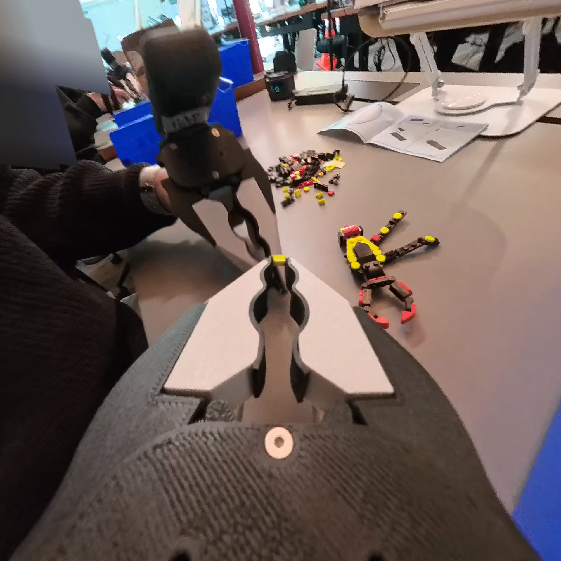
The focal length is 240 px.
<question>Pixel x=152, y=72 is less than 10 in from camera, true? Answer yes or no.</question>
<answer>yes</answer>
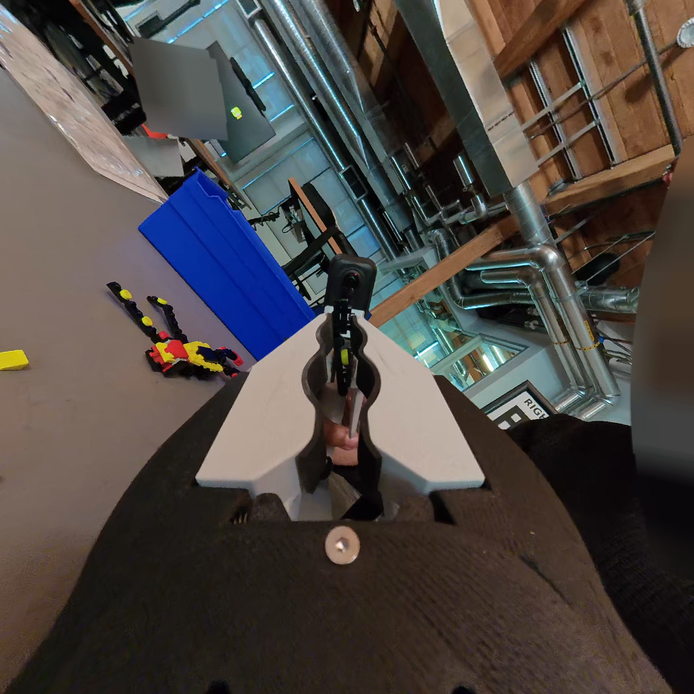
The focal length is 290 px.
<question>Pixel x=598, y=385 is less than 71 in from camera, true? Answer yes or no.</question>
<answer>no</answer>
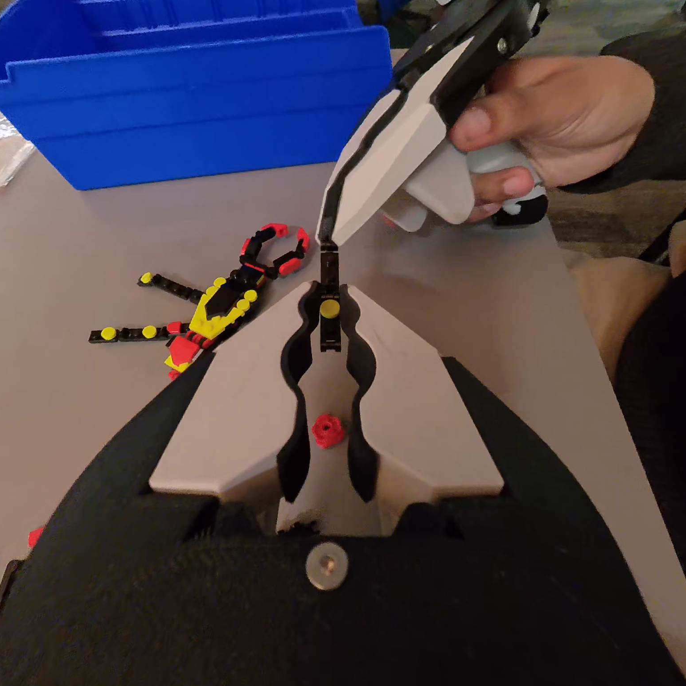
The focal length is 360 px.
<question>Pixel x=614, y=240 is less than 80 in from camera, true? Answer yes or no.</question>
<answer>yes</answer>
